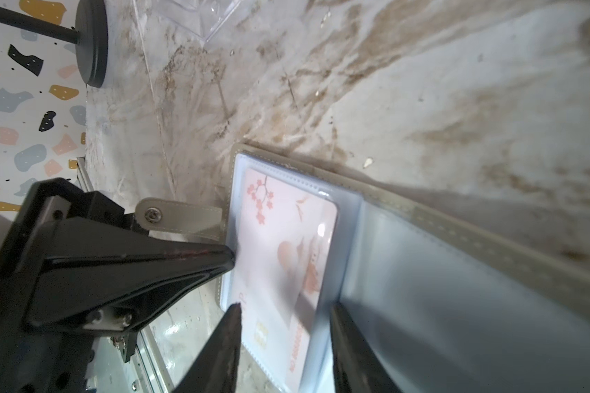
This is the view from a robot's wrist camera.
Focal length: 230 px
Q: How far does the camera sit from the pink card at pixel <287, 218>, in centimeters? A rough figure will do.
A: Around 10 cm.
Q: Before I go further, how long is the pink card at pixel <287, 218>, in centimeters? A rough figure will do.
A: Looks like 9 cm.
